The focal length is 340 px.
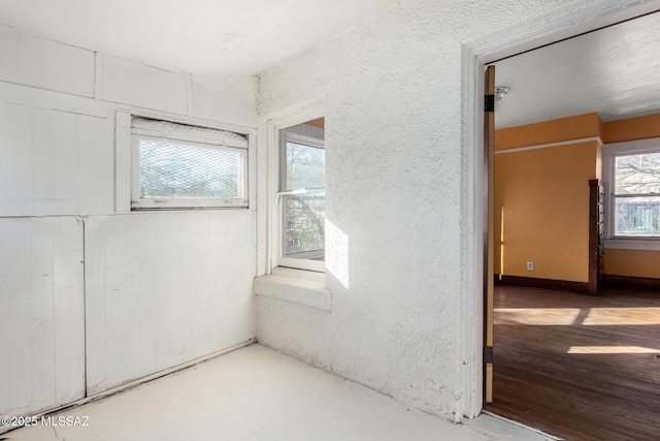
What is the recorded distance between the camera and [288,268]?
296 centimetres

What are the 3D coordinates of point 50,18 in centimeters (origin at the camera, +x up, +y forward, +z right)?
(106, 175, -146)

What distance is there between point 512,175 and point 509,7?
4.46 m

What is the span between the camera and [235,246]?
9.35 ft

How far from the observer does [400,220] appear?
201 centimetres

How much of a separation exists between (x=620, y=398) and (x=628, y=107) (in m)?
4.31

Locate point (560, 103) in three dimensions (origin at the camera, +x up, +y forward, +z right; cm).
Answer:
(150, 432, 297)

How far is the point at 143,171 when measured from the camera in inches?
93.0

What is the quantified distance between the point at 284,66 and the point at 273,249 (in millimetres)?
1549

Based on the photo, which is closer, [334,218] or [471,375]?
[471,375]

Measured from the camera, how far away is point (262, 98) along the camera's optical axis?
2.91m

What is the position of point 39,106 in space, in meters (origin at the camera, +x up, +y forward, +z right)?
(0.65, 1.91, -1.65)

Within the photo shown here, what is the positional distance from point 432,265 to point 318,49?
1.75 m

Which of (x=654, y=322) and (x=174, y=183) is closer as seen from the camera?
(x=174, y=183)

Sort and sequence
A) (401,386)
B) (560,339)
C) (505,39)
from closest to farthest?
(505,39), (401,386), (560,339)

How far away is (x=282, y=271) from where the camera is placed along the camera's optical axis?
295 centimetres

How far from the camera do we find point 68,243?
2.01m

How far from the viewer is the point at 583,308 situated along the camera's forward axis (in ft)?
13.4

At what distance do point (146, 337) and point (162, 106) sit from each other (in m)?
1.63

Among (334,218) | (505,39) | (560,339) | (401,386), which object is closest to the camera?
(505,39)

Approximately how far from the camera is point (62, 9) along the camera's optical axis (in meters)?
1.69

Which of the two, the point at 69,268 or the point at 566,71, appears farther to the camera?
the point at 566,71

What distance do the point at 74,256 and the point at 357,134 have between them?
1909 millimetres
